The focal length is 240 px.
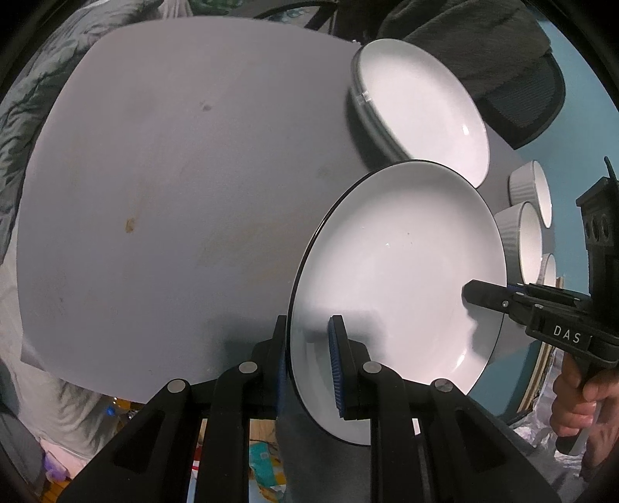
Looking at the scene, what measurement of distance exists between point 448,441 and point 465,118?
28.6 cm

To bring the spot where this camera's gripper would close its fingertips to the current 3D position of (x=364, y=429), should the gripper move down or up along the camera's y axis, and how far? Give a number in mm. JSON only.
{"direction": "down", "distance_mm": 62}

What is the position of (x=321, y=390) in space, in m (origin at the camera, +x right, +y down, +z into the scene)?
(0.007, 0.065, 0.107)

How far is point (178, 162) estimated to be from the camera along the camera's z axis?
5.22 inches

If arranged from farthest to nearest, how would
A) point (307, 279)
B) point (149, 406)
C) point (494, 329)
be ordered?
point (494, 329) → point (307, 279) → point (149, 406)

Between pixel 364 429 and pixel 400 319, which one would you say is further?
pixel 400 319

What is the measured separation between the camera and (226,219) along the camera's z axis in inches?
5.71

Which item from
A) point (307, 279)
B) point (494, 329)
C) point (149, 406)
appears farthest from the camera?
point (494, 329)

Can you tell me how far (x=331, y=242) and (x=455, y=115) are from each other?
0.228 metres

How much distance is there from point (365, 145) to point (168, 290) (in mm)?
183

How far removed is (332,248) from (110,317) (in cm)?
15.8

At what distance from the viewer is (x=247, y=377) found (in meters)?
0.070

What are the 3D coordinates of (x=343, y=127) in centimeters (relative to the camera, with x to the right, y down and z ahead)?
(2.9, -10.9, 16.8)

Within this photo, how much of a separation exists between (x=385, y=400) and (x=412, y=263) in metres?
0.096

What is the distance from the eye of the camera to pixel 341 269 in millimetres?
119

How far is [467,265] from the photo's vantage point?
14.0 cm

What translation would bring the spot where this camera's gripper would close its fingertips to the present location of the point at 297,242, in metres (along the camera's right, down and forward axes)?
(-0.007, -0.048, 0.030)

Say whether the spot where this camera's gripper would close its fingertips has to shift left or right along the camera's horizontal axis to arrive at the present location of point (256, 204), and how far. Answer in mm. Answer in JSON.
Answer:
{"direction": "left", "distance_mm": 34}

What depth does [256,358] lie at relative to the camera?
0.274 ft

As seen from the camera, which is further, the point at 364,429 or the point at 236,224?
the point at 236,224

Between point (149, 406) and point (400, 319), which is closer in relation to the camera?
point (149, 406)

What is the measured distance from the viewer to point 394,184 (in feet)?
0.362

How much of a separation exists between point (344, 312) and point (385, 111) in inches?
6.66

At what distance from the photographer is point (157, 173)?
12.8 cm

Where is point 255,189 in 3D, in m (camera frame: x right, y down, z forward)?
(-0.035, -0.048, 0.150)

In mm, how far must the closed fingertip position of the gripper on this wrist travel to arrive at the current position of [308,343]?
22

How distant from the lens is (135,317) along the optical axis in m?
0.127
